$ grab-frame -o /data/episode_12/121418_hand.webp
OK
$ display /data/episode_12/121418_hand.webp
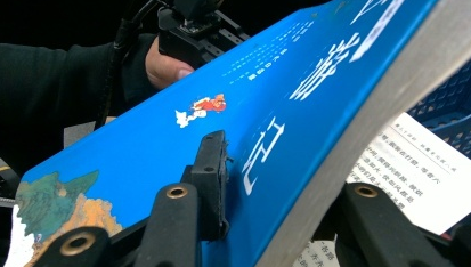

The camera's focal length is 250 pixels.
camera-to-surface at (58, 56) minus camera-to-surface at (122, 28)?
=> ~1.8 inches
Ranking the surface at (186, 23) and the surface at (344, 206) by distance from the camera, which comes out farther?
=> The surface at (186, 23)
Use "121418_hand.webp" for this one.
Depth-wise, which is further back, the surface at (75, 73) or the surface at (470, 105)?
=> The surface at (470, 105)
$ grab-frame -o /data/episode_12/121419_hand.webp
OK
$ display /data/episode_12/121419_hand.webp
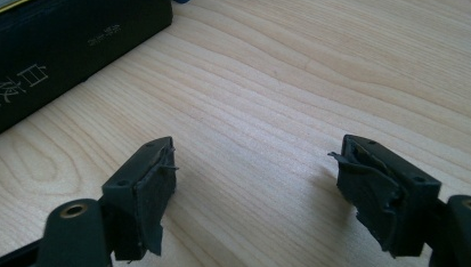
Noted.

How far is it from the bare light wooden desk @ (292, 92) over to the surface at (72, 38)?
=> ~4.3 inches
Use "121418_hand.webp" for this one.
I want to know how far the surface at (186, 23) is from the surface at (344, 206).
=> ~8.3 inches
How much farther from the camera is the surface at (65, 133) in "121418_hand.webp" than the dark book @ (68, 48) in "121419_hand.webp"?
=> 12.9 inches
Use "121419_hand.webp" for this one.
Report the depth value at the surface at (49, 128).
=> ~4.7 inches
